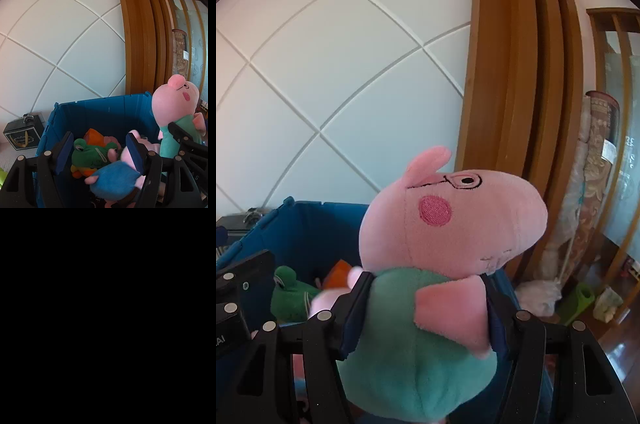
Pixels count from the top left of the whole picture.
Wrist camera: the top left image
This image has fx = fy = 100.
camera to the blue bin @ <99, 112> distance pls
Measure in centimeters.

40.8 centimeters

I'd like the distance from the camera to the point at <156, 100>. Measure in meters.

0.146 meters

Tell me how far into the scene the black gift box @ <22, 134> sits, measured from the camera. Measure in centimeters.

40.1 centimeters

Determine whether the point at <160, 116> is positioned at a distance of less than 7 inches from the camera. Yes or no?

yes

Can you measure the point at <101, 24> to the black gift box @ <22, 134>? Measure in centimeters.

81.8 centimeters

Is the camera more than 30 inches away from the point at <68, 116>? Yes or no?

no

